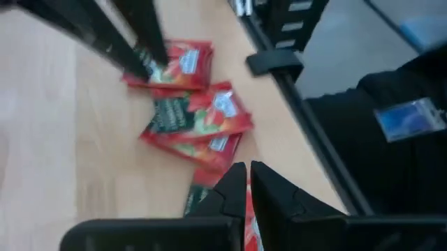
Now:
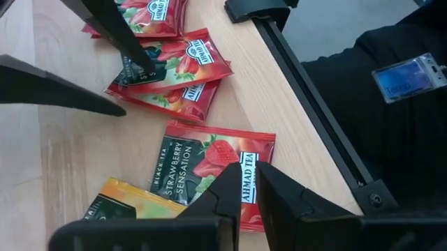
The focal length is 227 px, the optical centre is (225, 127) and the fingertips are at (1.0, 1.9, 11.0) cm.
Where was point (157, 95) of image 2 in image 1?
[186, 144]
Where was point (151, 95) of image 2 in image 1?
[181, 144]
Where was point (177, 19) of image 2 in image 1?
[204, 71]
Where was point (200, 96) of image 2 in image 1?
[224, 147]
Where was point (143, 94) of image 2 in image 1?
[173, 143]
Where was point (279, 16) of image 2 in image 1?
[295, 70]
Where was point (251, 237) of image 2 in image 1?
out of view
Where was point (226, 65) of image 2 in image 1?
[248, 117]
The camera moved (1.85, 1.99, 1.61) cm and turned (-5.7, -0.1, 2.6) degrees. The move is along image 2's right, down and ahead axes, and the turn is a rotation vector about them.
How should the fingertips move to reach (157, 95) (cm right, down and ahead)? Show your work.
Same point in image 1: (186, 144)
Lens distortion: small
With the camera's turn undone = (186, 144) rotated by (5.7, 0.1, -2.6) degrees = (187, 123)
Disparity in x = 187 - 157 = 30 px
Pixels from centre = 187 - 225 = -38 px
Depth = (focal length * move right - pixels from centre * move ahead) / disparity = (227 * 1.85 - (-38) * 1.61) / 30 = (419.95 - (-61.18)) / 30 = 481.13 / 30 = 16.0 cm
Right of the camera = (x - centre x) * depth / focal length = (157 - 225) * 16.0 / 227 = -4.8 cm
Down from the camera = (y - centre y) * depth / focal length = (95 - 127) * 16.0 / 227 = -2.3 cm
From the fingertips = (right, down, depth) - fingertips = (-4.8, -2.3, 16.0) - (1.0, 1.9, 11.0) = (-5.8, -4.2, 5.0) cm
If I closed now, would that point be between the fingertips? no
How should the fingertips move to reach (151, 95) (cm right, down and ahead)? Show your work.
Same point in image 1: (181, 144)
Lens distortion: small
With the camera's turn undone = (181, 144) rotated by (5.7, 0.1, -2.6) degrees = (182, 123)
Disparity in x = 182 - 151 = 31 px
Pixels from centre = 182 - 225 = -43 px
Depth = (focal length * move right - pixels from centre * move ahead) / disparity = (227 * 1.85 - (-43) * 1.61) / 31 = (419.95 - (-69.23)) / 31 = 489.18 / 31 = 15.8 cm
Right of the camera = (x - centre x) * depth / focal length = (151 - 225) * 15.8 / 227 = -5.2 cm
Down from the camera = (y - centre y) * depth / focal length = (95 - 127) * 15.8 / 227 = -2.2 cm
From the fingertips = (right, down, depth) - fingertips = (-5.2, -2.2, 15.8) - (1.0, 1.9, 11.0) = (-6.2, -4.1, 4.8) cm
If I closed now, would that point be between the fingertips? no
